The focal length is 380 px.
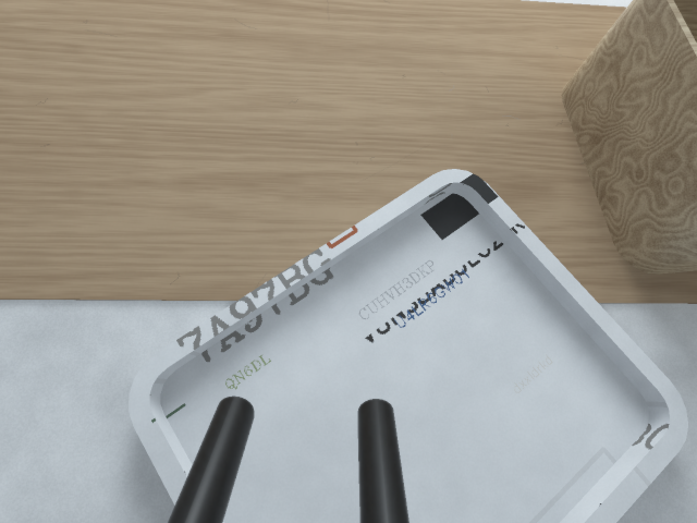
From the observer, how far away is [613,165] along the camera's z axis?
0.190 metres

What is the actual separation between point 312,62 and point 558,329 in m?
0.194

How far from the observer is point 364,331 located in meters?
0.167

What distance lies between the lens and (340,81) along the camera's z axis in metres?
0.217

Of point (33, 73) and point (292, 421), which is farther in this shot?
point (33, 73)

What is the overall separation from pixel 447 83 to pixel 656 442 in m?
0.202

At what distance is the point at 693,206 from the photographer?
153 millimetres

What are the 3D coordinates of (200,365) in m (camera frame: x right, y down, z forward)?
(-0.062, 0.044, 0.158)

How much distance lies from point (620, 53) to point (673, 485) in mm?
195

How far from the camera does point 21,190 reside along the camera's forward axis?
0.596 ft

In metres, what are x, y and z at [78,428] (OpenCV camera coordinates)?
(-0.108, 0.067, 0.151)

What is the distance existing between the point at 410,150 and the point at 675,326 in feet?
0.513

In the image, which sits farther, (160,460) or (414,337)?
(414,337)

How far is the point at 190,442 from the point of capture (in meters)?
0.148

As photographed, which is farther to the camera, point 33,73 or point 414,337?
point 33,73

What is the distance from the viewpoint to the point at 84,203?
0.182 meters

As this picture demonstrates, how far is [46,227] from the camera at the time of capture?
176 millimetres
